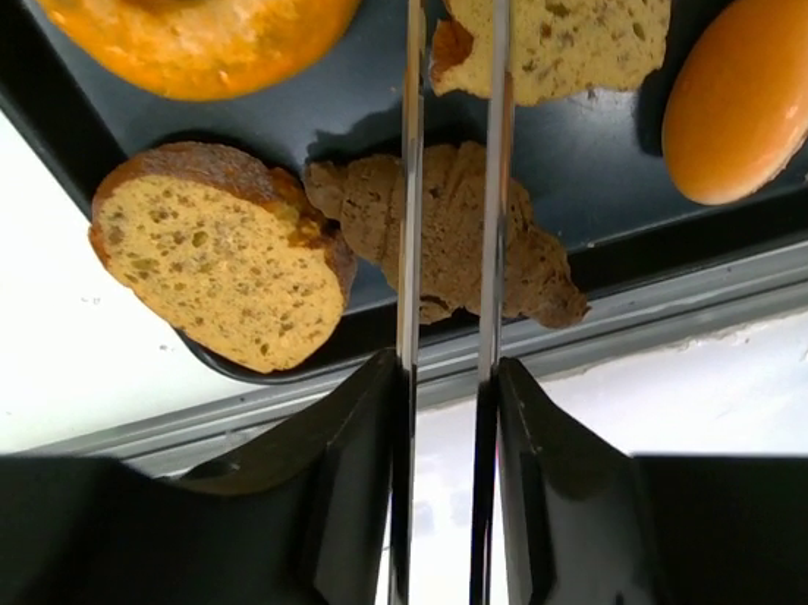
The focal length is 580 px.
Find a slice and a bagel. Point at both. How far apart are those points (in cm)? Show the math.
Slice: at (213, 236), depth ≈ 22.0 cm
Bagel: at (194, 46), depth ≈ 17.5 cm
Difference across the image ≈ 5.5 cm
Depth difference = 22.0 - 17.5 = 4.5 cm
Straight-line distance = √(difference across the image² + depth difference²) = √(5.5² + 4.5²) = 7.1 cm
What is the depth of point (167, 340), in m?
0.289
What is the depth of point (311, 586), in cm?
6.6
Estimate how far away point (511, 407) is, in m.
0.106
